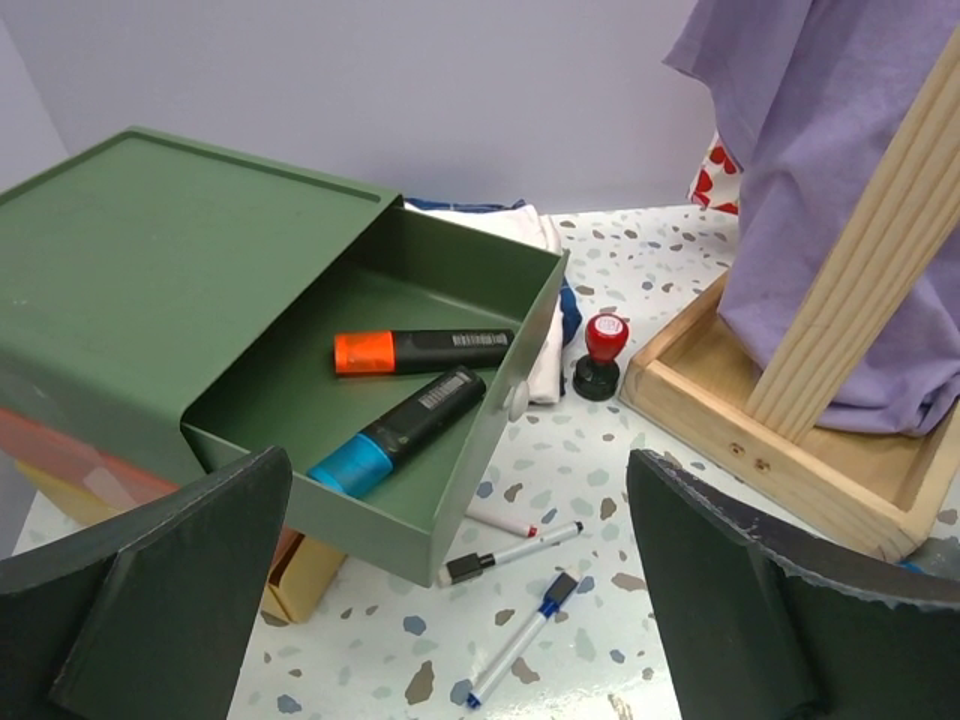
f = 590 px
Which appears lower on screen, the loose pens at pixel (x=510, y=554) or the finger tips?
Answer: In the picture, the loose pens at pixel (x=510, y=554) appears lower than the finger tips.
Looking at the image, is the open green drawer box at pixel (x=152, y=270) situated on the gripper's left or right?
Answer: I'd say left.
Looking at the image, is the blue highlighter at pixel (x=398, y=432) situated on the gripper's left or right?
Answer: I'd say left.
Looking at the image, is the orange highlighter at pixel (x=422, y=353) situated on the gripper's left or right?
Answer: I'd say left.
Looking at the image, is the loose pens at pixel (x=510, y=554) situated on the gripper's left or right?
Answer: I'd say right.
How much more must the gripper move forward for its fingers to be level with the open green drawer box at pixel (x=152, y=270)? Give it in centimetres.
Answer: 14.6 centimetres in the pointing direction.
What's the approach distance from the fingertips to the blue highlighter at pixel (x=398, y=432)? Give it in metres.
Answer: It's 0.089 metres.
